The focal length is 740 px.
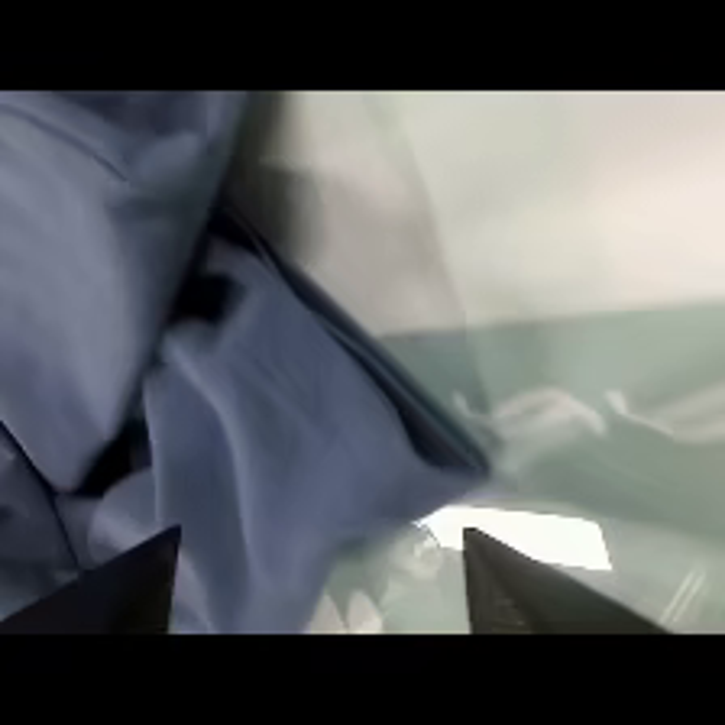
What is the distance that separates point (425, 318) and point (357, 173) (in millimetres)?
34

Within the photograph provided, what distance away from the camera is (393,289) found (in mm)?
165

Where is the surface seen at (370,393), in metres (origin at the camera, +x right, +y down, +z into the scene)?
(0.014, -0.002, 0.184)

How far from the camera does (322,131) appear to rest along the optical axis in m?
0.158

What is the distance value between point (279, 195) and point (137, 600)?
97 mm

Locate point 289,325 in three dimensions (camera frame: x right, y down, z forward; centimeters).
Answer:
(-0.6, -2.0, 19.1)

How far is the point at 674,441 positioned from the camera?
13.7cm

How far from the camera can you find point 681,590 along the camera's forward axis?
150 mm

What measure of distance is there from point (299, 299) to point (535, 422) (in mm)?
66

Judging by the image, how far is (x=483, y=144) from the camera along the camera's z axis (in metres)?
0.134

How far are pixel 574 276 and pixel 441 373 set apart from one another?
1.63 inches

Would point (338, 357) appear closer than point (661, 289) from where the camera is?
No

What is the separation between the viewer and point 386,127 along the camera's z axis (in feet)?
0.480

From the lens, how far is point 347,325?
0.594ft

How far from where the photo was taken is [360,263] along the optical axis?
0.168 meters

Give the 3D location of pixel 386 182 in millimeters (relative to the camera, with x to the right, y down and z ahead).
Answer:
(15, -45, 153)

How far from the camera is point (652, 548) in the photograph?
0.151m

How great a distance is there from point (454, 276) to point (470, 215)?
1.4 centimetres

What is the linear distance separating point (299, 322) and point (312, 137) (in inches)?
1.85

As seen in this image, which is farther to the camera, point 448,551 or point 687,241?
point 448,551
